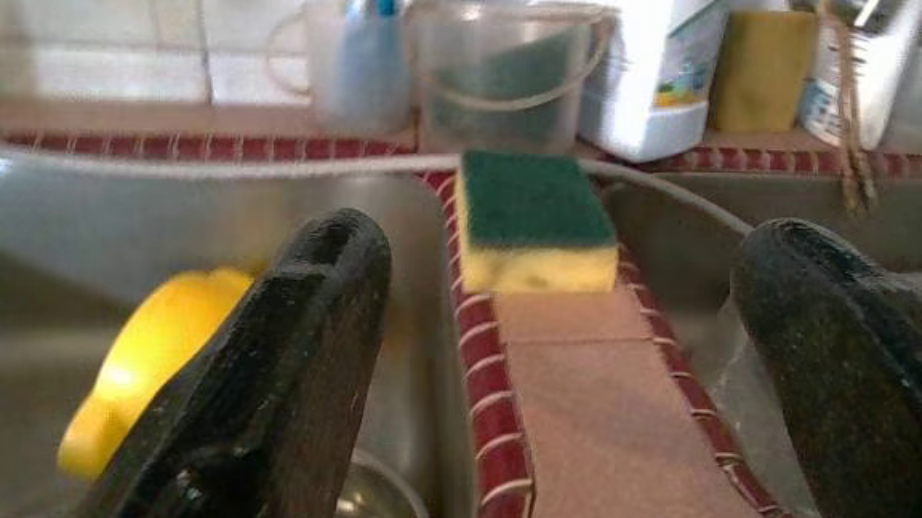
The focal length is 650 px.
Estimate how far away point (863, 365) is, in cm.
7.1
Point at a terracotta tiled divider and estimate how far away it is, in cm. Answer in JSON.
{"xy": [609, 462], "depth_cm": 20.2}
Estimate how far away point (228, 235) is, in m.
0.398
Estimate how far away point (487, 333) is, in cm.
25.6
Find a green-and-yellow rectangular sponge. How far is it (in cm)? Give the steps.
Location: (532, 223)
Opposite edges: (459, 223), (611, 220)
Apparent size = √((611 − 459)² + (223 − 220)²) = 152 px
Real size ≈ 6.9 cm
Distance from the camera = focal length × real size / apparent size = 650 × 6.9 / 152 = 29.5 cm
